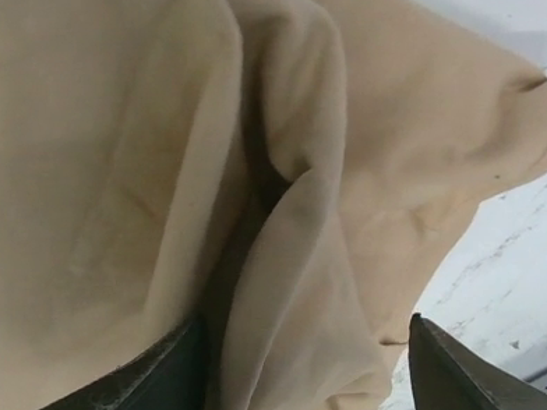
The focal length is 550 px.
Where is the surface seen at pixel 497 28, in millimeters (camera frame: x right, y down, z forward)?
(95, -75, 231)

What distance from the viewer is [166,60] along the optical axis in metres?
0.14

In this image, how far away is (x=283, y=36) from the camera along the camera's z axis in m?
0.14

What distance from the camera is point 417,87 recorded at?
0.621ft

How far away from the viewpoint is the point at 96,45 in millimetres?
129

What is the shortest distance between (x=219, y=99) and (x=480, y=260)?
0.807 feet

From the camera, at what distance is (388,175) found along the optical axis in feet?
0.67

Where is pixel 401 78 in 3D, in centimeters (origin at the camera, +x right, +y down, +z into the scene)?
(4.4, -4.3, 18.6)

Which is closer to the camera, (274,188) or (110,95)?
(110,95)

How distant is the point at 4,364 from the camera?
16.1 cm

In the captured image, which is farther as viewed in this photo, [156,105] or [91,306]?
[91,306]

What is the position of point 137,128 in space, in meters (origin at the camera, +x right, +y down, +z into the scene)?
(-0.034, -0.019, 0.144)

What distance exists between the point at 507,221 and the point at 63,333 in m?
0.26

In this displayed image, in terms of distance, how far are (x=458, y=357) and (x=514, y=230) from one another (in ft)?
0.82

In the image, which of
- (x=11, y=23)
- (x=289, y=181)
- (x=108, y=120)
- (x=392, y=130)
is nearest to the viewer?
(x=11, y=23)

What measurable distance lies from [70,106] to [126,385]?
69mm

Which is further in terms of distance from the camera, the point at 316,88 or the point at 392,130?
the point at 392,130

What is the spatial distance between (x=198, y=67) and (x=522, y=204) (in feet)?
0.81

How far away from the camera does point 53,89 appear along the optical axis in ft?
0.42

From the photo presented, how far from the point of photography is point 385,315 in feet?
0.92

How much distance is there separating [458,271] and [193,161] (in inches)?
9.13

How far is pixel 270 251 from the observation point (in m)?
0.14

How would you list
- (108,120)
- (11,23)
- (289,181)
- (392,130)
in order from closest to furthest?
(11,23) → (108,120) → (289,181) → (392,130)
